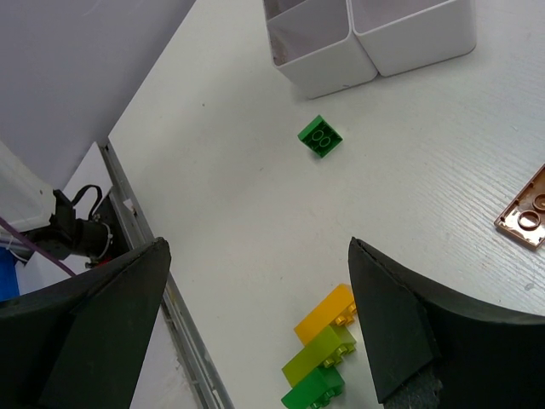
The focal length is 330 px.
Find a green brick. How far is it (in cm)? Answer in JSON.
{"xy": [318, 135], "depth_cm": 35.7}
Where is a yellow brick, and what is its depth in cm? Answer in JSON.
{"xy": [335, 310], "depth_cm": 28.9}
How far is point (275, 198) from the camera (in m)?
0.407
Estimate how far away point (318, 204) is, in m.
0.368
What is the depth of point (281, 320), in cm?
35.4
